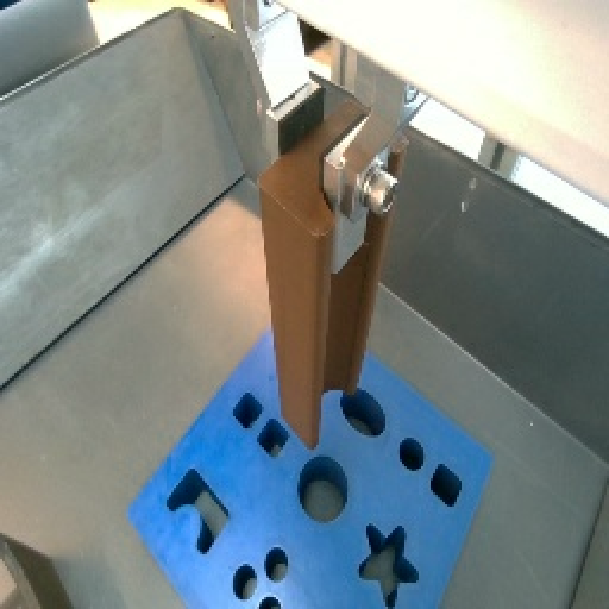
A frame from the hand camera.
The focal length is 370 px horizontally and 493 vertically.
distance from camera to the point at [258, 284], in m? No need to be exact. 0.49 m
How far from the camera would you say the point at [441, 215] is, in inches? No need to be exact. 15 in
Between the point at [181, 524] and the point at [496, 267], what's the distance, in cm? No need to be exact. 34 cm
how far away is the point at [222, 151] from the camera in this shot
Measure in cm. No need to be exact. 57 cm
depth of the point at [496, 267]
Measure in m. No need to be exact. 0.37 m
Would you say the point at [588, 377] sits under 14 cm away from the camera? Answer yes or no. No
